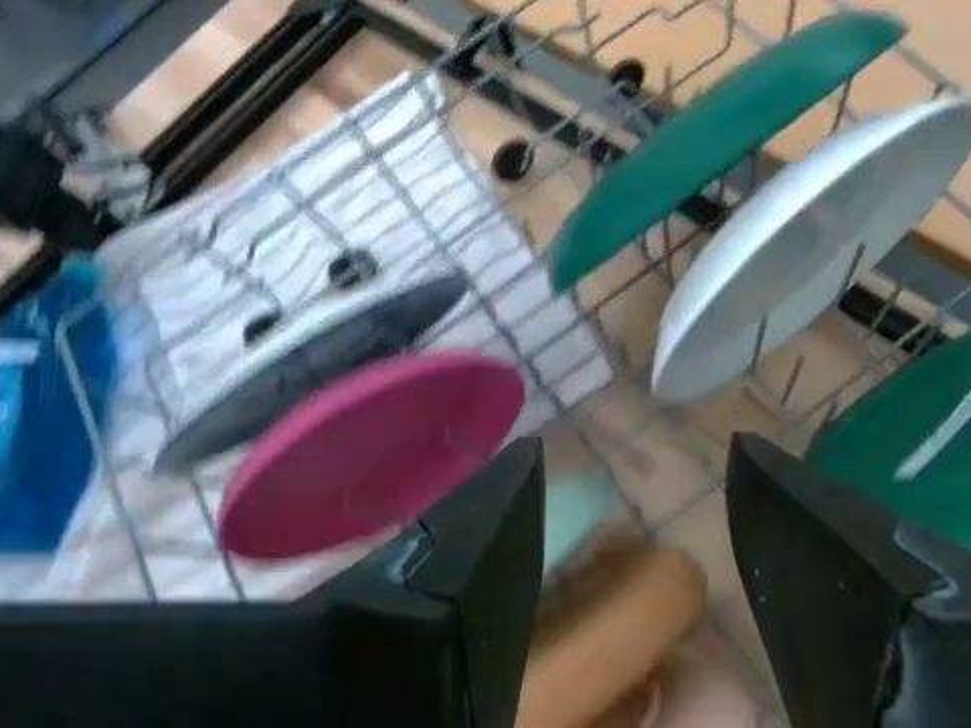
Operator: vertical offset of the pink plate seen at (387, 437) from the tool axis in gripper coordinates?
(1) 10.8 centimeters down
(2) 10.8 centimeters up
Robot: (1)
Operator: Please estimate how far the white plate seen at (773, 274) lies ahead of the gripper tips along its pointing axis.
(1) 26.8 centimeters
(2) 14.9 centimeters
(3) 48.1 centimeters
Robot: (1)
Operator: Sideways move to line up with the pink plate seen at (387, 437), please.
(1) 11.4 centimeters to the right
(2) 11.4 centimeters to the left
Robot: (2)
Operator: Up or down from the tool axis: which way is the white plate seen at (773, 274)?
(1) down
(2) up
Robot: (1)
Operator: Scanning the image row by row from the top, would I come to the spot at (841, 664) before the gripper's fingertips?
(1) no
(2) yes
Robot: (1)
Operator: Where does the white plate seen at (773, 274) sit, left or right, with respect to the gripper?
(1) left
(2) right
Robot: (2)
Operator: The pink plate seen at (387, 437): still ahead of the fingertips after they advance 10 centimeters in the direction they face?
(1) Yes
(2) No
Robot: (1)
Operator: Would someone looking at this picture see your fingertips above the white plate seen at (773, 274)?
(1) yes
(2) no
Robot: (2)
